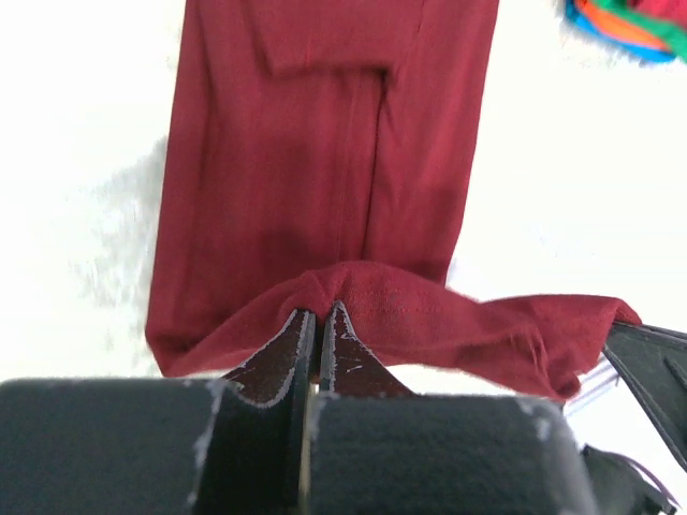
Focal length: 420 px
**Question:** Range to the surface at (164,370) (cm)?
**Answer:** I'd say 23.2 cm.

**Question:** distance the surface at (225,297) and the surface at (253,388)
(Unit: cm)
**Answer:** Just about 17.3 cm.

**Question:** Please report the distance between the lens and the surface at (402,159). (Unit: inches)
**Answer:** Roughly 11.1 in.

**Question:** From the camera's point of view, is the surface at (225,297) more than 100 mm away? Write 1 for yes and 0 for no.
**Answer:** 1

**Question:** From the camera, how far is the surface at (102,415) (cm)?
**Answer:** Around 3.2 cm.

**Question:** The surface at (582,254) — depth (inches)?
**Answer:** Roughly 19.9 in from the viewpoint.

